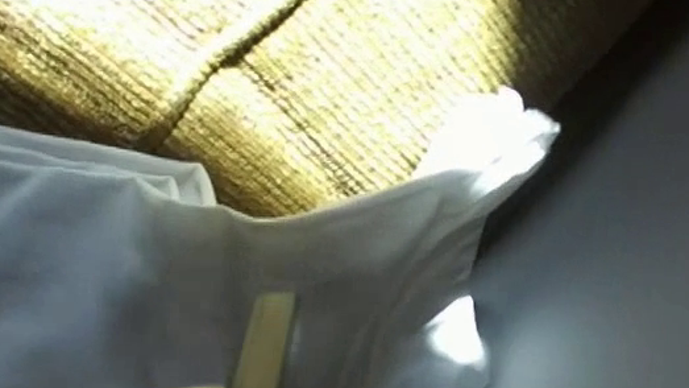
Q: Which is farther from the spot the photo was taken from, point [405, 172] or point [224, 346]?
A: point [405, 172]
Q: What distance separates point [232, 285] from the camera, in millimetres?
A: approximately 281 millimetres
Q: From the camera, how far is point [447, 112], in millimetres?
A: approximately 332 millimetres
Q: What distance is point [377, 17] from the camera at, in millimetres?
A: approximately 303 millimetres
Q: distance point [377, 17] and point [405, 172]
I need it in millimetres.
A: approximately 66 millimetres
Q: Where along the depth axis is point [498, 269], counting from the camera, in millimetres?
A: approximately 449 millimetres
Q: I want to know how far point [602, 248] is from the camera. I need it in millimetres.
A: approximately 412 millimetres
